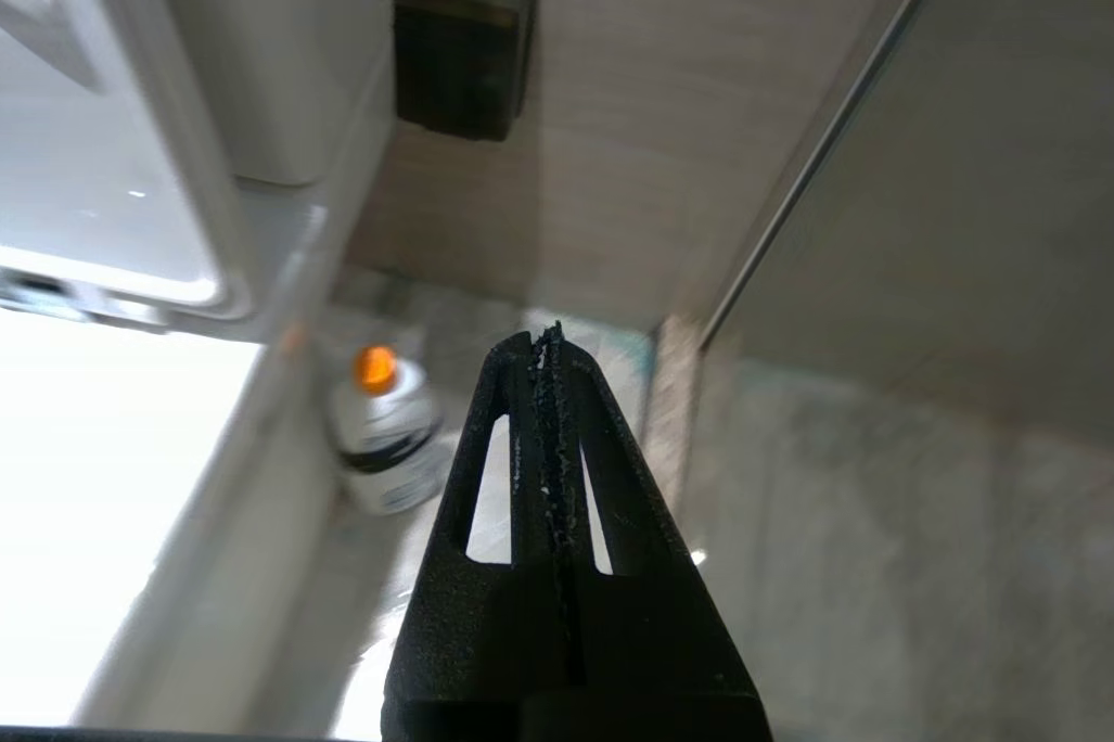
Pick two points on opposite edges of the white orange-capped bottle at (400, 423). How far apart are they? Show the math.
True size: about 9.1 cm
Endpoints: (334, 443), (438, 413)
Size in pixels = sqrt((438 - 334)^2 + (443 - 413)^2) = 108 px
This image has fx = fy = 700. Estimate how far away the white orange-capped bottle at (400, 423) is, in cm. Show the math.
Distance from the camera = focal length * true size / size in pixels = 700 * 9.1 / 108 = 59.0 cm
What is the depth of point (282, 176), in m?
0.349
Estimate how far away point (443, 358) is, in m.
0.813
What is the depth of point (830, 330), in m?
0.713
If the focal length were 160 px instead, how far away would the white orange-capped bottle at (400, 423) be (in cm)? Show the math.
Distance from the camera = focal length * true size / size in pixels = 160 * 9.1 / 108 = 13.5 cm
